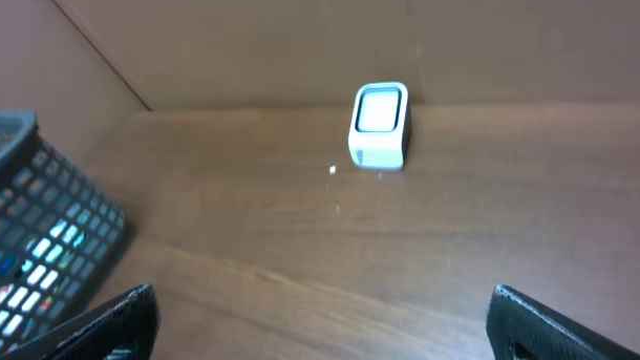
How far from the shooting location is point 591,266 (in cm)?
39.0

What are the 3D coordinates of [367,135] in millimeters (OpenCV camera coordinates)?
(77, -72, 553)

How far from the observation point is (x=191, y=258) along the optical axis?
0.61m

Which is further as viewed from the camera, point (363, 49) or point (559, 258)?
point (363, 49)

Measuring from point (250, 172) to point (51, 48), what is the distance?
0.66 metres

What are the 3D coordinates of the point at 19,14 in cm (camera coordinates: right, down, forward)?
(-71.4, -39.4, 80.2)

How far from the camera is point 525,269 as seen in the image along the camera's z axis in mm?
412

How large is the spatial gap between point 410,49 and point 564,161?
0.29 m

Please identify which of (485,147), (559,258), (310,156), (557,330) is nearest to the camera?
(557,330)

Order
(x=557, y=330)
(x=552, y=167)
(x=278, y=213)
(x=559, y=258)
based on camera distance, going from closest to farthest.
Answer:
(x=557, y=330) < (x=559, y=258) < (x=552, y=167) < (x=278, y=213)

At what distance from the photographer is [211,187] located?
71.2 centimetres

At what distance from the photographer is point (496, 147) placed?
0.53 meters

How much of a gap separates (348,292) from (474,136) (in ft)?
1.06

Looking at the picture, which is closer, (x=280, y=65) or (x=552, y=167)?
(x=552, y=167)

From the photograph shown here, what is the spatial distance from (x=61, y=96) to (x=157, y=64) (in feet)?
0.95

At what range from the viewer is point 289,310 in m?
0.49

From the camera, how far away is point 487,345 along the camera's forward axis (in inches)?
14.91

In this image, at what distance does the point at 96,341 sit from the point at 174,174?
0.77 metres

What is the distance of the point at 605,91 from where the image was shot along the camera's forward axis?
0.51 metres

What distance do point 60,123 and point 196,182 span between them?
489 mm

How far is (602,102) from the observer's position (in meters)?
0.51

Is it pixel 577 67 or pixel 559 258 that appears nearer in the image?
pixel 559 258

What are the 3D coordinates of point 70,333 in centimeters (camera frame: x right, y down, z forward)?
(-4.8, 3.0, 6.5)
